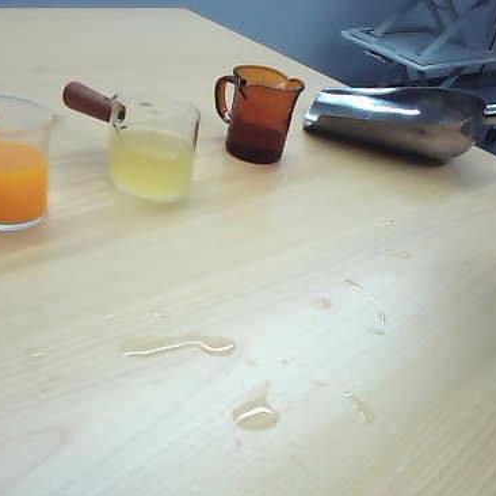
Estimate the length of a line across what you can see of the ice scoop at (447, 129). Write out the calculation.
Physical size ≈ 7.2 cm
Opposite edges: (445, 162), (450, 90)
Size in pixels = √((450 − 445)² + (162 − 90)²) = 72 px
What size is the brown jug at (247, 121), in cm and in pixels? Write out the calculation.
Physical size ≈ 8.0 cm
Opposite edges: (236, 157), (266, 67)
Size in pixels = √((266 − 236)² + (157 − 67)²) = 95 px
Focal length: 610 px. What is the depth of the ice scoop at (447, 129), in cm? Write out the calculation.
Depth = focal length × physical size ÷ size in pixels = 610 × 7.2 ÷ 72 = 61.0 cm
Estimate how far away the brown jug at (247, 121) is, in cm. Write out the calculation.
Depth = focal length × physical size ÷ size in pixels = 610 × 8.0 ÷ 95 = 51.4 cm
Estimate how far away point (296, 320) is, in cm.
35.3
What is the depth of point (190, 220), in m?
0.42
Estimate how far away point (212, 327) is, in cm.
33.2
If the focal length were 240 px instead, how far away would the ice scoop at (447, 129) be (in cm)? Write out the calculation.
Depth = focal length × physical size ÷ size in pixels = 240 × 7.2 ÷ 72 = 24.0 cm
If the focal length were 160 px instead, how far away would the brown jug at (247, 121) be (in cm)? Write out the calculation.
Depth = focal length × physical size ÷ size in pixels = 160 × 8.0 ÷ 95 = 13.5 cm
